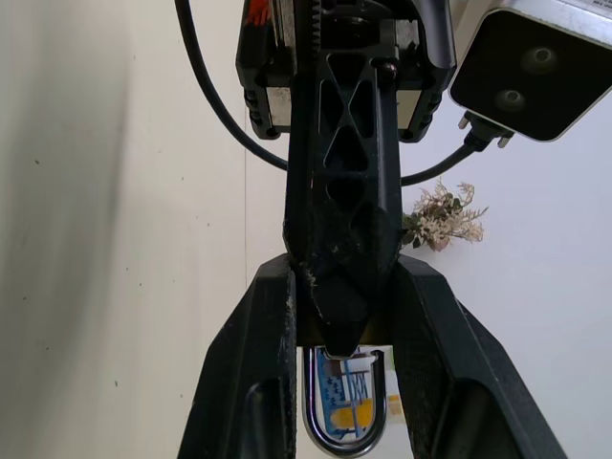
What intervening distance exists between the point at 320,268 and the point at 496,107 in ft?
0.322

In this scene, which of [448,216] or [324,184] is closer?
[324,184]

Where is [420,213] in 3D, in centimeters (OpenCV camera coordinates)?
(21.2, -2.7, 67.8)

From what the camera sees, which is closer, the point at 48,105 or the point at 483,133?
the point at 483,133

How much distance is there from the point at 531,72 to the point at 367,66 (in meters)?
0.062

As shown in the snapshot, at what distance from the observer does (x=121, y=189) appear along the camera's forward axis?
0.225m

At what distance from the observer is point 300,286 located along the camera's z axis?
8.4cm

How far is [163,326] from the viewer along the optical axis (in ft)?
0.757

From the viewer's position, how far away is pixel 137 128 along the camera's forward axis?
0.253 m

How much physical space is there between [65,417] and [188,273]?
124mm

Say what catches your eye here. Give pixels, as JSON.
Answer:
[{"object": "shackle", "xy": [344, 431]}]

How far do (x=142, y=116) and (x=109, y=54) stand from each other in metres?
0.043

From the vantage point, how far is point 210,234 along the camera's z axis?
1.037 feet

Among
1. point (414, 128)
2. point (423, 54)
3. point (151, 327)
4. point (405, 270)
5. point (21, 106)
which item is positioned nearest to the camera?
point (405, 270)

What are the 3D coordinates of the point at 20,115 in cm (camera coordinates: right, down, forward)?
(-13.2, -5.3, 17.2)

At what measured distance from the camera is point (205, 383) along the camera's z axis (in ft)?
0.199

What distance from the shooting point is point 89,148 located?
208mm

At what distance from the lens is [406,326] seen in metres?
0.074
